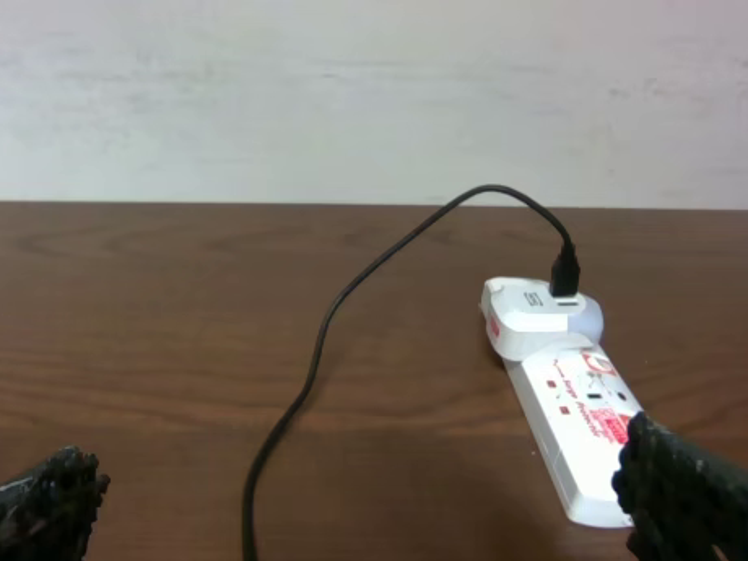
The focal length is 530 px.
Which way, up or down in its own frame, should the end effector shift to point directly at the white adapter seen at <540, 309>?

down

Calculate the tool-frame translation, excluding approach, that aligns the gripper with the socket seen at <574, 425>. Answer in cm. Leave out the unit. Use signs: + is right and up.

(+13.1, -12.1)

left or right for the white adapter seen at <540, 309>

right

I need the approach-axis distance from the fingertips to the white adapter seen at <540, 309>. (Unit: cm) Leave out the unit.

23.0

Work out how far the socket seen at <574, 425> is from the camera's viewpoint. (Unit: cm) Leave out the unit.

29.6

